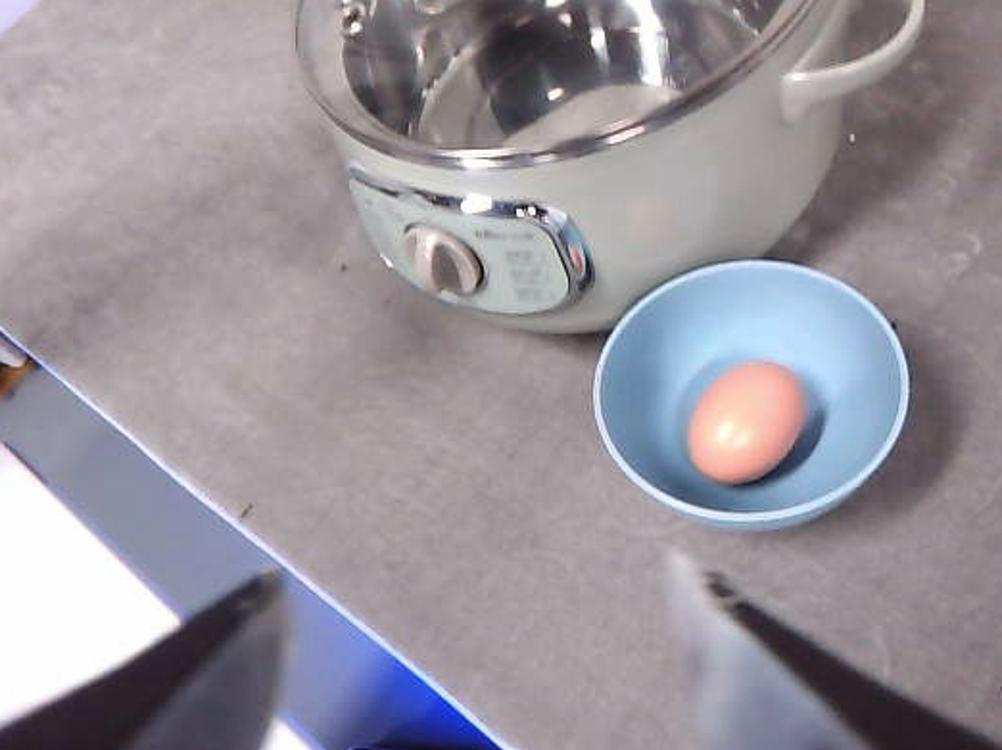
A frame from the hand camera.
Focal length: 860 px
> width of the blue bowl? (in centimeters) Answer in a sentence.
Width-wise, the blue bowl comes in at 12.0cm.
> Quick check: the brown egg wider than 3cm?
yes
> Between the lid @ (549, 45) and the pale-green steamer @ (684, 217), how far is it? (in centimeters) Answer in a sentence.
The distance of the pale-green steamer from the lid is about 19.5cm.
